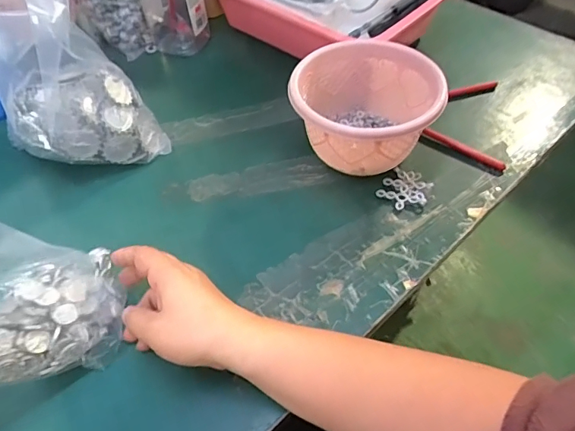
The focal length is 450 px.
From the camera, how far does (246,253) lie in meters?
0.426

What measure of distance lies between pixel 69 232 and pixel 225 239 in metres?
0.155

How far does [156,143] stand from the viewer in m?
0.507

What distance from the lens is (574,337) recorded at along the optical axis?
109.9 cm

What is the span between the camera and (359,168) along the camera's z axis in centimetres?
44.6

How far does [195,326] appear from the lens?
1.019ft

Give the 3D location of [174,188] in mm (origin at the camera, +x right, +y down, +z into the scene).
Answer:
(-121, -29, 481)

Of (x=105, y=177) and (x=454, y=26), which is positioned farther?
(x=454, y=26)

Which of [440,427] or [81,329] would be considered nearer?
[440,427]

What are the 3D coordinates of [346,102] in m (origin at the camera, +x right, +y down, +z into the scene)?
(0.068, -0.129, 0.514)

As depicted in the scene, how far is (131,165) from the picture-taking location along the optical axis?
505 mm

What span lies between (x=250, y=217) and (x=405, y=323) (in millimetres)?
786

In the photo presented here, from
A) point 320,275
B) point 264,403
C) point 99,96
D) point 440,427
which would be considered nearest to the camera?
point 440,427

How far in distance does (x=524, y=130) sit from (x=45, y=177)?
529mm

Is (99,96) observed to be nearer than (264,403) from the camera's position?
No

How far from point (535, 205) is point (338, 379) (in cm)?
116.6

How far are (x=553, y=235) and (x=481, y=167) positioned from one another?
0.901 metres

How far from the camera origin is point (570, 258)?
115.5 centimetres

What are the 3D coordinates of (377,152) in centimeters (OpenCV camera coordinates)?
(8.5, -5.9, 42.1)

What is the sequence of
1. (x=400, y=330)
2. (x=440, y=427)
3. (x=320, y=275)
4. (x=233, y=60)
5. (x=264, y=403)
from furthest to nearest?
(x=400, y=330), (x=233, y=60), (x=320, y=275), (x=264, y=403), (x=440, y=427)

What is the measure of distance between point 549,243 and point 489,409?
105.1cm

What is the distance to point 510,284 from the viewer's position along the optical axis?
1186 millimetres

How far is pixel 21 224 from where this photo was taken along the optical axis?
45.2 cm
